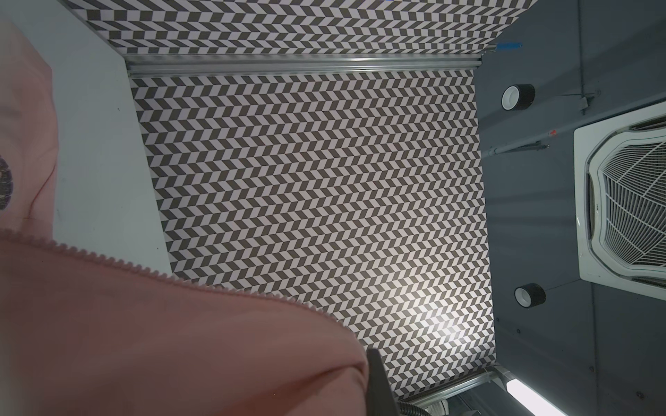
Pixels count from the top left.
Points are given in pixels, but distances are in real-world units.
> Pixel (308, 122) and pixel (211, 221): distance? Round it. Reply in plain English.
About 0.36 metres.
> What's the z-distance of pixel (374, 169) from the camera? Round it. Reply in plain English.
Estimated at 0.68 metres.
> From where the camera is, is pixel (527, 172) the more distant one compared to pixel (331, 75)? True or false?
True
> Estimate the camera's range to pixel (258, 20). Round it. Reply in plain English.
Pixel (258, 20) sits about 0.47 metres away.
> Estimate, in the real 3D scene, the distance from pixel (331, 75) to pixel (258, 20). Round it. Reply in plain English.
My estimate is 0.21 metres.
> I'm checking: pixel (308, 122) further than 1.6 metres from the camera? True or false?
False
